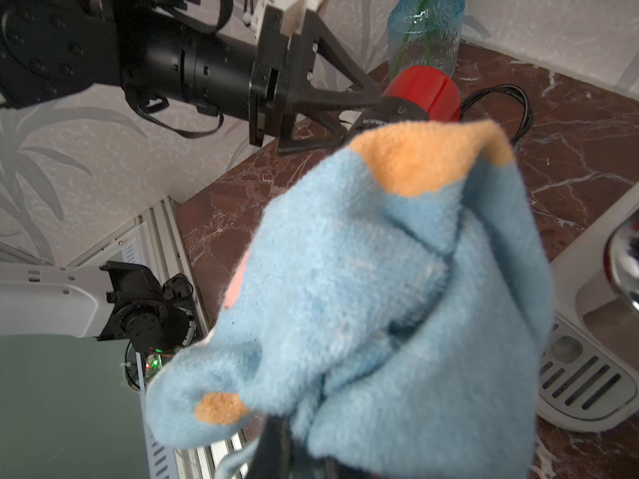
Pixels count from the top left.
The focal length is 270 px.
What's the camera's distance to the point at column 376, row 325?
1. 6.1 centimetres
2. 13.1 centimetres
1
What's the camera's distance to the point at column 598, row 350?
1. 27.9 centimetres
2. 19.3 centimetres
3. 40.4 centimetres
1
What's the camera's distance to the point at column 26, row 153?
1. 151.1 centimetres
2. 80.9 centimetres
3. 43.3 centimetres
3
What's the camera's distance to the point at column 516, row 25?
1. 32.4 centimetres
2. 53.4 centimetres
2
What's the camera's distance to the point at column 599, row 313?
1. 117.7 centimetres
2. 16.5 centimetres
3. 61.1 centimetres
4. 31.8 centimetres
2
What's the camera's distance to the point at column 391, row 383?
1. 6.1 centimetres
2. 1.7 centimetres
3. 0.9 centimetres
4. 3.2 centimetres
1
